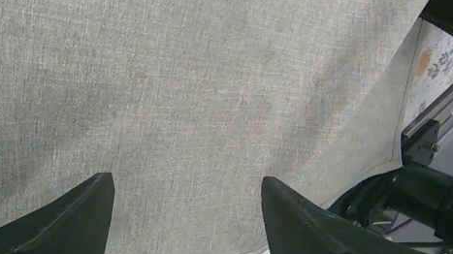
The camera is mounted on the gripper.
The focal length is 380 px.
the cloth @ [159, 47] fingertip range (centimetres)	8
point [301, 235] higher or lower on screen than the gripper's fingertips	lower
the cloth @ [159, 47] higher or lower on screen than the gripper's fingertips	higher
